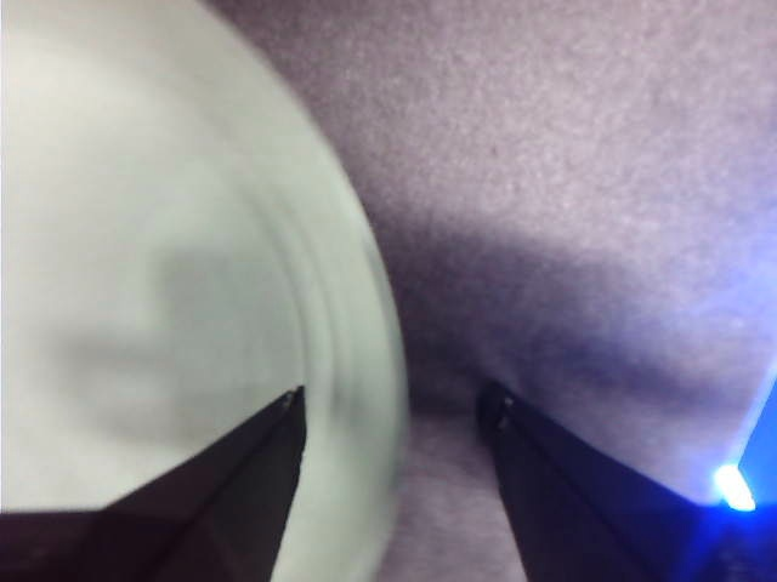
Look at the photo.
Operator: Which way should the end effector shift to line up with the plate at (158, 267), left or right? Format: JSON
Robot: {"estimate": "left"}
